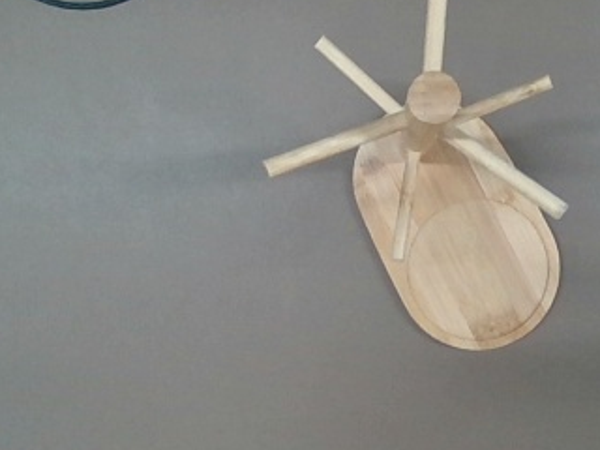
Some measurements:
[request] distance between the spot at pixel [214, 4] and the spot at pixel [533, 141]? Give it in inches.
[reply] 11.5 in.
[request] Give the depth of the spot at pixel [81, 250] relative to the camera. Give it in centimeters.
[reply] 64.7 cm.
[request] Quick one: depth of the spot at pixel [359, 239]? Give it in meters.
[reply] 0.621 m.
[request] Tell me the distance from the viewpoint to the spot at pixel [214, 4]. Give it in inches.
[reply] 24.8 in.
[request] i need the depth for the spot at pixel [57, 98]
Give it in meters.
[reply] 0.647 m.
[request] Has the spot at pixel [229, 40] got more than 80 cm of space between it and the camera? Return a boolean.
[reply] False
